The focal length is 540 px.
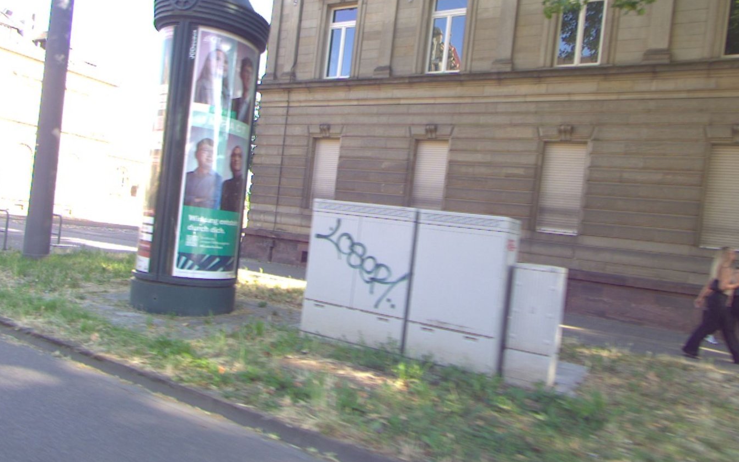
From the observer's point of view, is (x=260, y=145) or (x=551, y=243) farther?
(x=260, y=145)

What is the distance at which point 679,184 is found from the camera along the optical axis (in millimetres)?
11566

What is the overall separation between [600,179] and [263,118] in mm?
10383

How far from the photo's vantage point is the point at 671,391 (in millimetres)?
5866

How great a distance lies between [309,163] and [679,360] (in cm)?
1165

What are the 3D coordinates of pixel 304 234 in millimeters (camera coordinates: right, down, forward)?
(-1976, 115, 16481)

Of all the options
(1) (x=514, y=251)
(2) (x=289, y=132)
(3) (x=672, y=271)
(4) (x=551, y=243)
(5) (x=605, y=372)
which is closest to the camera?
(1) (x=514, y=251)

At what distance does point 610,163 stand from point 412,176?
16.5 feet

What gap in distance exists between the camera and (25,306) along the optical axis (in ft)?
22.4

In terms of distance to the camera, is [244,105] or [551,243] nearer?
[244,105]

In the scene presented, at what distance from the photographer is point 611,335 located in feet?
32.1

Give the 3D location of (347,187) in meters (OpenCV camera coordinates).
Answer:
(-0.65, -1.21, 15.78)

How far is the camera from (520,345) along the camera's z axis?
5.57 meters

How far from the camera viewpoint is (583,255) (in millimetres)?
12391

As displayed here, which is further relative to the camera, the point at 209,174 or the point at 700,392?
the point at 209,174

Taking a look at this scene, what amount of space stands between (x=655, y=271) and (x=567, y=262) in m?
1.81

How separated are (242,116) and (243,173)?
81cm

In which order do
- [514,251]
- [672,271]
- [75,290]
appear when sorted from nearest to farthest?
[514,251] → [75,290] → [672,271]

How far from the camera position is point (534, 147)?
1312 cm

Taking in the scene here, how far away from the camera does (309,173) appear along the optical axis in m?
16.6

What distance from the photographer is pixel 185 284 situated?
7606mm

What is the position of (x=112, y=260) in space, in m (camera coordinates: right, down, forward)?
(-5.83, 0.64, 12.31)

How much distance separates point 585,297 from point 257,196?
1030cm
